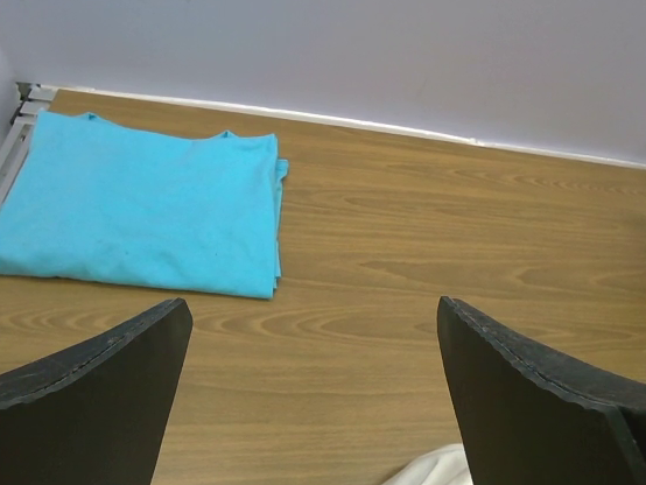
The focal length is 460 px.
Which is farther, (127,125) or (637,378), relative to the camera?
(127,125)

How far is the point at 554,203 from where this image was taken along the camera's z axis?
0.620 m

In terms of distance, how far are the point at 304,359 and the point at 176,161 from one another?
25.8cm

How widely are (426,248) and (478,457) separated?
1.373 feet

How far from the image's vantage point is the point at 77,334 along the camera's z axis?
0.379 metres

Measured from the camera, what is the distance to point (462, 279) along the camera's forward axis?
19.72 inches

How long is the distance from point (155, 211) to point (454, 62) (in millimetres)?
415

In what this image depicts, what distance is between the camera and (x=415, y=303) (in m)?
0.468

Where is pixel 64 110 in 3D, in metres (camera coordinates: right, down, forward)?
(-0.306, -0.157, 0.547)

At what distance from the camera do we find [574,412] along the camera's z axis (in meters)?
0.067

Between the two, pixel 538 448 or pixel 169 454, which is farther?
pixel 169 454

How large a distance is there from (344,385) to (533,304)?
244mm

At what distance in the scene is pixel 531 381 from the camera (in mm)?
81

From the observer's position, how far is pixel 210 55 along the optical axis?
0.566 m

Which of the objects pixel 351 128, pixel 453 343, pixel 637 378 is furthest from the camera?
pixel 351 128

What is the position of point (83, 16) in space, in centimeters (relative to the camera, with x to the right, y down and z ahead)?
(-27.0, -25.4, 52.2)

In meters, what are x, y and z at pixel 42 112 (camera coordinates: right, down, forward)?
(-0.299, -0.138, 0.491)

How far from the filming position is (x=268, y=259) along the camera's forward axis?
441 mm

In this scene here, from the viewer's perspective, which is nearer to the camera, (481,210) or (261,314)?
(261,314)

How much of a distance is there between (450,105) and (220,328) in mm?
446

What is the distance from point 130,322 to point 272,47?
1.689ft

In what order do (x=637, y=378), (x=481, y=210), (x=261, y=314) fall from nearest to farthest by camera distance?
(x=261, y=314) → (x=637, y=378) → (x=481, y=210)

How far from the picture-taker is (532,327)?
479mm
